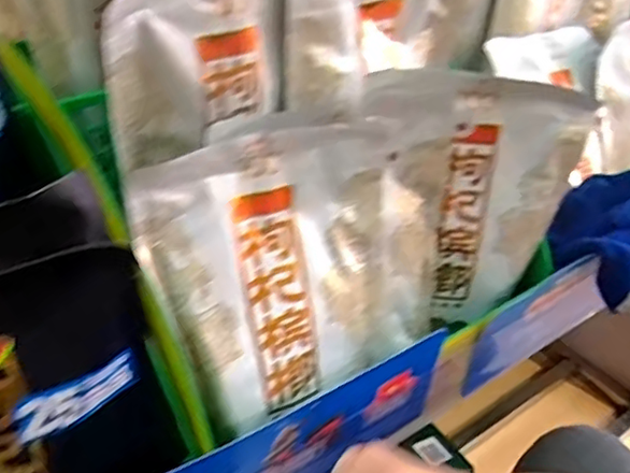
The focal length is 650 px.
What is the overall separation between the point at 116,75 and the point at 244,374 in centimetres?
18.5

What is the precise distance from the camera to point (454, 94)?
0.423m

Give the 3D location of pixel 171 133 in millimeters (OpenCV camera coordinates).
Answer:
(-85, -61, 385)

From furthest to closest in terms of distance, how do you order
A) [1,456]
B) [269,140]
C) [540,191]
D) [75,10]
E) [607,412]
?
[607,412] > [540,191] > [75,10] > [269,140] > [1,456]

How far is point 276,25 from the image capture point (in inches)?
15.18

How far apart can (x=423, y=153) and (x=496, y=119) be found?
0.059 m

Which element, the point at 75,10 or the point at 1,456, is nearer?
the point at 1,456

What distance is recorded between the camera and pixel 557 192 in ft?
1.543

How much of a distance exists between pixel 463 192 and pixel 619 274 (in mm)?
150

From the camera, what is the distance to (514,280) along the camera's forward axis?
1.644 feet

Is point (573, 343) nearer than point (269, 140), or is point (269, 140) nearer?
point (269, 140)

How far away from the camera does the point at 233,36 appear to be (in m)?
0.375

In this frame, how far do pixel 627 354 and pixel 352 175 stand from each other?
972 mm

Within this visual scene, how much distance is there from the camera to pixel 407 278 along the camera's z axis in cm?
45.9

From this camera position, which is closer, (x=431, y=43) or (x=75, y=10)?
(x=75, y=10)

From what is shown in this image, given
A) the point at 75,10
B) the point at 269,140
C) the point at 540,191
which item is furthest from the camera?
the point at 540,191

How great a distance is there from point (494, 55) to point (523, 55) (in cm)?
3.4

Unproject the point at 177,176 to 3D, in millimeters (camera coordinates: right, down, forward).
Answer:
(-74, -32, 354)

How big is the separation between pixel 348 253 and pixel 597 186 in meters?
0.237

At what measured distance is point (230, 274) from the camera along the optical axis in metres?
0.381

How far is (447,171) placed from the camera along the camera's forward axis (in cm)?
44.5

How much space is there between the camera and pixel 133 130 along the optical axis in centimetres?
38.2

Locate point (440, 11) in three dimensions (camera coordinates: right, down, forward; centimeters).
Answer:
(9.0, -16.2, 47.1)
